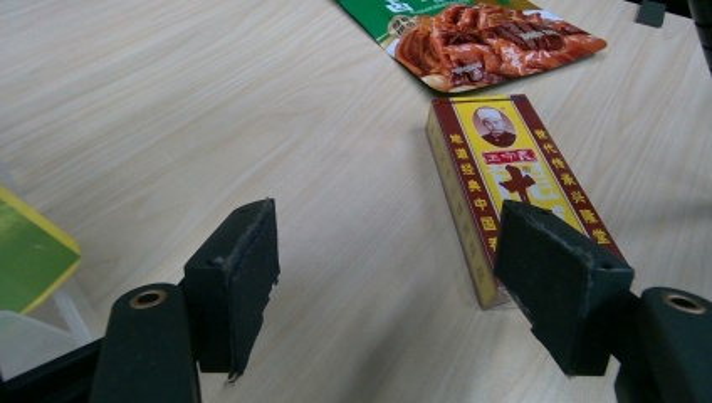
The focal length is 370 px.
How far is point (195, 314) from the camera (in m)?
0.068
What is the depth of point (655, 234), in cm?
18.8
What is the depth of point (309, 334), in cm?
15.4
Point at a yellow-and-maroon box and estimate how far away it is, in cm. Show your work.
Location: (501, 162)
Edges: (450, 209), (565, 162)
Apparent size = sqrt((565 - 450)**2 + (209 - 162)**2) = 124 px
True size ~ 6.3 cm
Distance = focal length * true size / apparent size = 370 * 6.3 / 124 = 18.8 cm
